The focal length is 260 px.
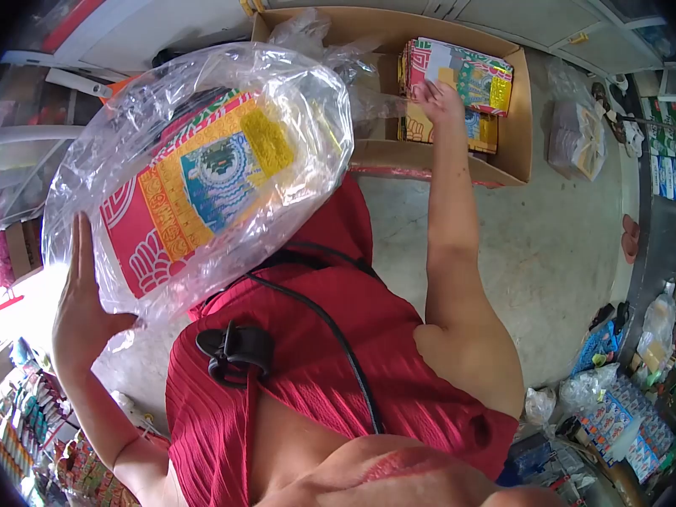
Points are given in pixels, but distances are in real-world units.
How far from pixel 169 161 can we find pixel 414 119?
0.602 m

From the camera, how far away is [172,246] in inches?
10.69

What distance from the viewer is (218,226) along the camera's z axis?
0.284 meters

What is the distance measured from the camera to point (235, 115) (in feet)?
0.822

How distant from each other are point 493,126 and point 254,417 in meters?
0.866

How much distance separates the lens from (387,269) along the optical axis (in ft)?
2.821

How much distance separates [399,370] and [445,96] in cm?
43.9

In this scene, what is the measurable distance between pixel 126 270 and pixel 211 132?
208mm

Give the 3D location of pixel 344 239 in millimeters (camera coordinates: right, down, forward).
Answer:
(12, -23, 441)

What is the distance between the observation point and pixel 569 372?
101.9 cm

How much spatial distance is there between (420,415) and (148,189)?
14.39 inches

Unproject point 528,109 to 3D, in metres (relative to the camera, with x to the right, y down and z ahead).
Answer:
(0.497, -0.387, 0.470)

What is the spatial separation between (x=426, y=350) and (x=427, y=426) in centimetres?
7.8

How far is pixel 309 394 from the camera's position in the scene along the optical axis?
6.07 inches

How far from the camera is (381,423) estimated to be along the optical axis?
133mm

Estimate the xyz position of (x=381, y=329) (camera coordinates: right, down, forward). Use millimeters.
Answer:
(34, 61, 201)

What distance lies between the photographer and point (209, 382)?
175 millimetres

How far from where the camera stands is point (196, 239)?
0.918ft
